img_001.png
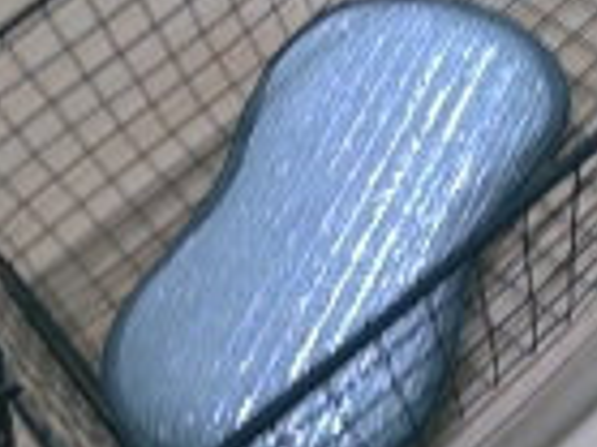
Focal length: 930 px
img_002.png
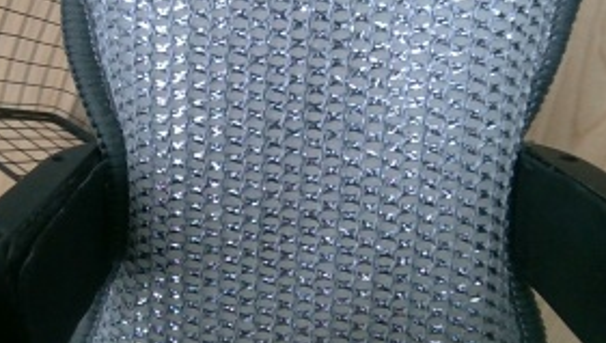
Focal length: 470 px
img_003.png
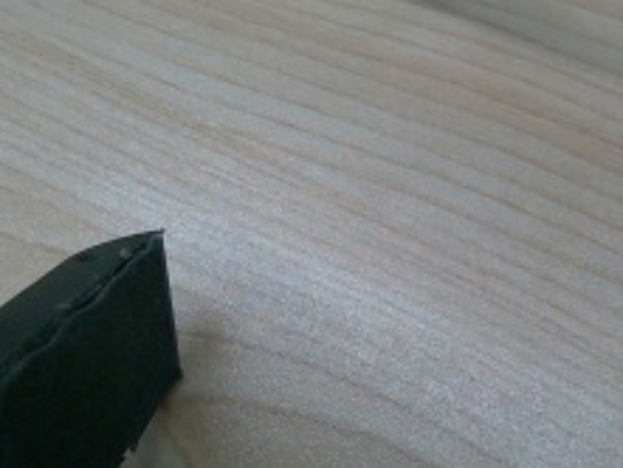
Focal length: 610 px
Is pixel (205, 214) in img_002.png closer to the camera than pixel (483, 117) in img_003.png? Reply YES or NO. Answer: YES
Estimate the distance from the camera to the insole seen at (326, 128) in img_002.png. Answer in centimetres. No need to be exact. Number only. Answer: 8
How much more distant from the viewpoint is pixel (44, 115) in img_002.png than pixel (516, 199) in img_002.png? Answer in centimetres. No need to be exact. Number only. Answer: 19
